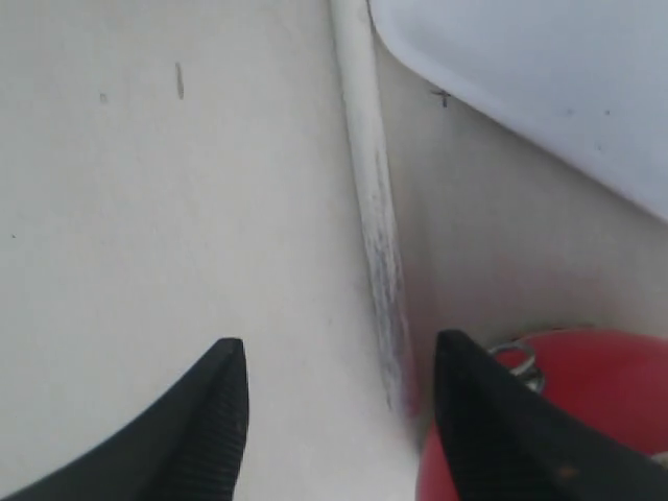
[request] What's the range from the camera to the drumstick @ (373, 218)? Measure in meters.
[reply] approx. 0.211 m
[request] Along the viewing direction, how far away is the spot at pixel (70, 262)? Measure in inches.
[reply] approx. 8.9 in
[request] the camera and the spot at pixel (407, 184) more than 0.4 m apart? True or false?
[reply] false
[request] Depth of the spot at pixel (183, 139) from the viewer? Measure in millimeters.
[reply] approx. 216 mm
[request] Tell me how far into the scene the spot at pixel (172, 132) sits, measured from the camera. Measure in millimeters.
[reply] approx. 215 mm
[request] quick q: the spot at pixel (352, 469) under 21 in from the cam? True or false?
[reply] true
